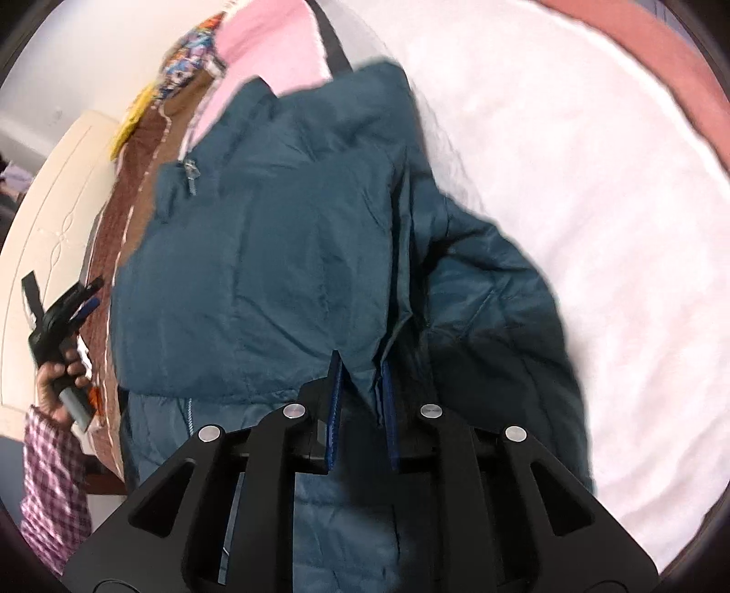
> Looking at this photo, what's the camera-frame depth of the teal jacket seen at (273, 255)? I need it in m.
I'd estimate 0.146 meters.
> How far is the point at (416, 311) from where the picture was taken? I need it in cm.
Depth: 13.7 centimeters.
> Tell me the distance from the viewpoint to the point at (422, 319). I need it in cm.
That's 13.8 centimeters.
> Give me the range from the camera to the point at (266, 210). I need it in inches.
That's 6.1 inches.
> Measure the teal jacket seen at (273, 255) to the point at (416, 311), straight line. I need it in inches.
The distance is about 3.2 inches.
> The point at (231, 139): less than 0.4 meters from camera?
yes
